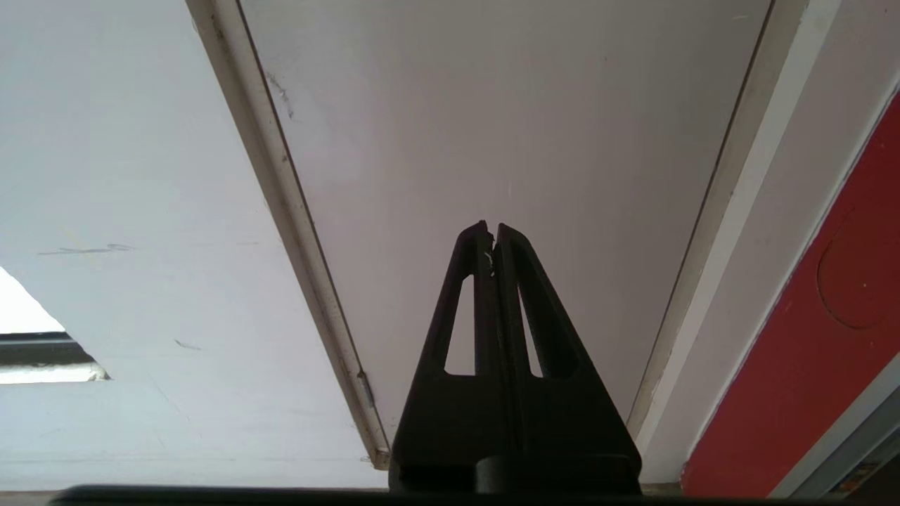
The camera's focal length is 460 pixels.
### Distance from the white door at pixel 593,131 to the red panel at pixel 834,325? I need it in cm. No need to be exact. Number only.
36

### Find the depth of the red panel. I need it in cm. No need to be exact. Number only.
52

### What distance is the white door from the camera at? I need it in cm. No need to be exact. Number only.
51

